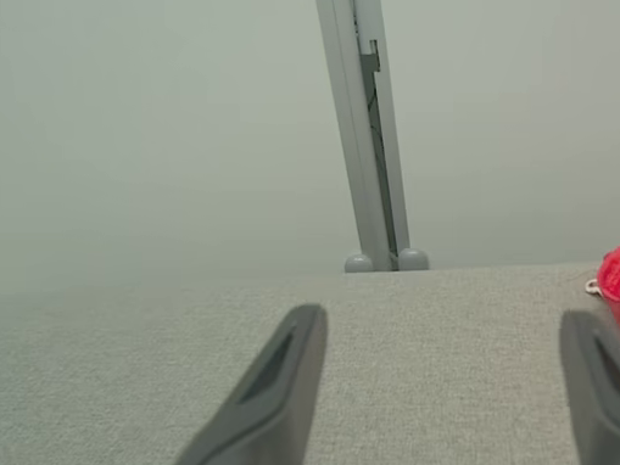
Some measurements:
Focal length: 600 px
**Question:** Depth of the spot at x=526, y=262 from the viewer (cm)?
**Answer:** I'd say 74.6 centimeters.

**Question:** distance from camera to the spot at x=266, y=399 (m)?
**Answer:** It's 0.085 meters away.

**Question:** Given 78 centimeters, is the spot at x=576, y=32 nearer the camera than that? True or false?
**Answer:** true

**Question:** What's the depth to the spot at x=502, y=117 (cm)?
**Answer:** 68.0 centimeters or so.

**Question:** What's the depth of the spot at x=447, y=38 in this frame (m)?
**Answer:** Estimated at 0.665 meters.

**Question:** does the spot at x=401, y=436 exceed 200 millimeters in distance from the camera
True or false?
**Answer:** true

